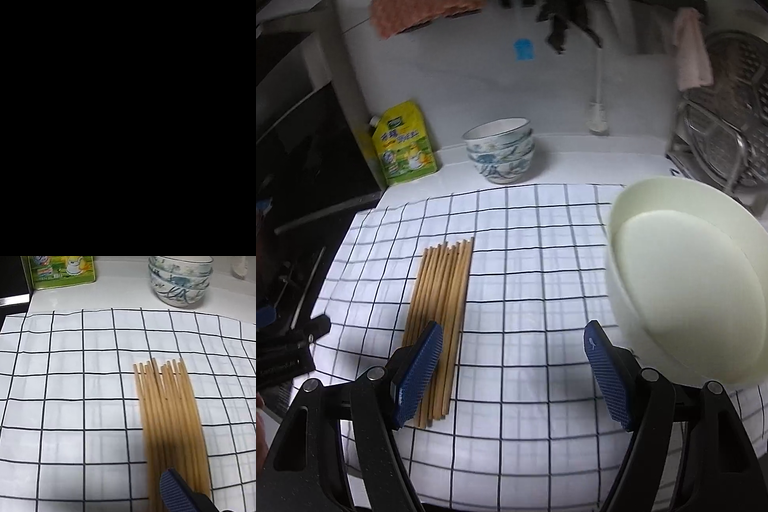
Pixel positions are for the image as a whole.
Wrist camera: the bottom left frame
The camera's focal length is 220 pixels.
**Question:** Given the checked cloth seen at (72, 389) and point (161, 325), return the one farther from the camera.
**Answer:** Point (161, 325).

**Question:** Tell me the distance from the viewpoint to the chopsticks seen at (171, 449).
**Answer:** 240 mm.

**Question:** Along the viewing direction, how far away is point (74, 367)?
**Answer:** 286 mm.

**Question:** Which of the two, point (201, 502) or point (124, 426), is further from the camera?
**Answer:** Point (124, 426).

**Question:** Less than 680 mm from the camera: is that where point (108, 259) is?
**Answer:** Yes.

